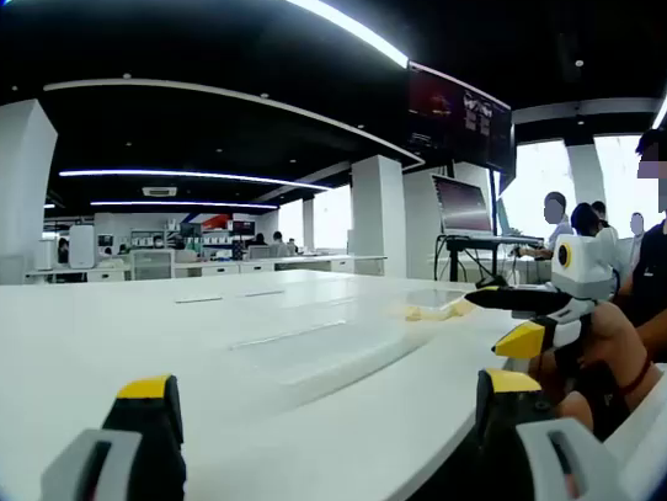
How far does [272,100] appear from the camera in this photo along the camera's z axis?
94.85 inches

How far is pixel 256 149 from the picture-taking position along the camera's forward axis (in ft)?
11.843

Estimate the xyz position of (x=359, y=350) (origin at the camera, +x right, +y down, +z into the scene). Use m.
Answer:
(0.056, 0.207, 0.514)

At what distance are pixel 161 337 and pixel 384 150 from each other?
4.192 m

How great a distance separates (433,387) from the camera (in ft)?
1.100

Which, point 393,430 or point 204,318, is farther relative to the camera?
point 204,318

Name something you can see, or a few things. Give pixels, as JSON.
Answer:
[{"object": "white table", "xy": [73, 357]}, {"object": "stand", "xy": [454, 243]}, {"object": "flat clear plastic lid", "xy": [300, 331]}]

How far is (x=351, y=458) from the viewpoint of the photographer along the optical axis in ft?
0.653

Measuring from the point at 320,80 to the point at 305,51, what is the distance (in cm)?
46.6

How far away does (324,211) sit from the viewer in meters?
5.398

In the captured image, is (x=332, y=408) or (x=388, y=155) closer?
(x=332, y=408)

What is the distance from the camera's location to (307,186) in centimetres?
509.3

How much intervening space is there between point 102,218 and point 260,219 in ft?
12.694

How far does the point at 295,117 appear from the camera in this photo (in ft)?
9.539

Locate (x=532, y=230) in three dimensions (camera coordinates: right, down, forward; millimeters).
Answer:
(3222, -337, 3299)

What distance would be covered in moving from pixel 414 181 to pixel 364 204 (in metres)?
1.067

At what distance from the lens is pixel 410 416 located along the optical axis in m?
0.268

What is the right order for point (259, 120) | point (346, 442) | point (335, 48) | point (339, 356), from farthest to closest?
point (259, 120), point (335, 48), point (339, 356), point (346, 442)
